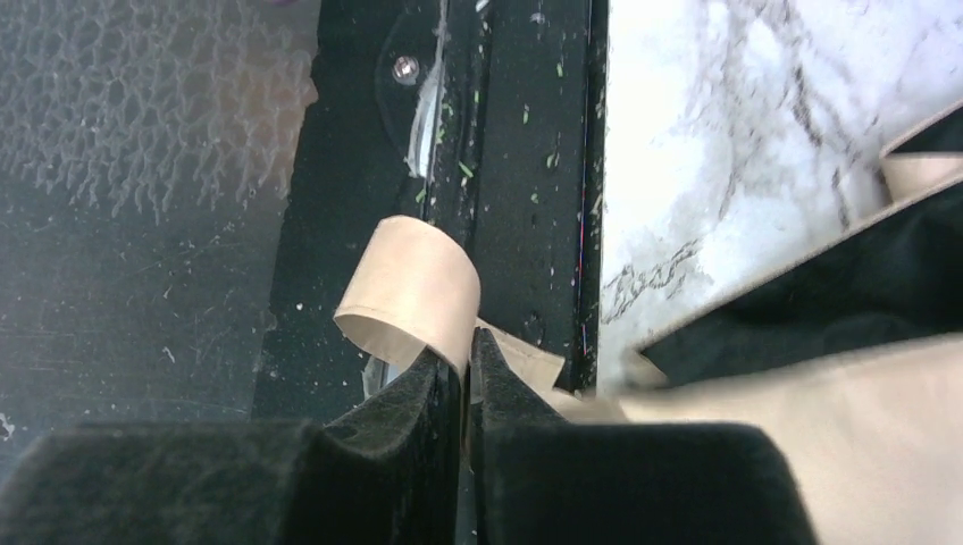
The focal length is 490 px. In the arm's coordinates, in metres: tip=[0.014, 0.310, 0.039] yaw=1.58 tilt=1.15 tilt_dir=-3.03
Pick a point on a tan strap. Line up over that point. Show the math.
Tan strap: at (411, 290)
Where the gripper would land: (467, 338)
Error right in the picture ≈ -0.007 m
Error up in the picture ≈ 0.009 m
Picture right, in the arm's axes = (cos(yaw), sin(yaw)) = (cos(1.58), sin(1.58)) = (-0.009, 1.000)
Picture up, in the arm's axes = (-sin(yaw), cos(yaw)) = (-1.000, -0.009)
Move = error right × picture right + error up × picture up = -0.007 × (-0.009, 1.000) + 0.009 × (-1.000, -0.009) = (-0.009, -0.007) m
Target = tip + move = (0.014, 0.310) + (-0.009, -0.007) = (0.005, 0.303) m
Length of the move = √((-0.009)² + (-0.007)²) = 0.011 m
Lined up before moving (within 0.02 m)? 0.011 < 0.02, so yes
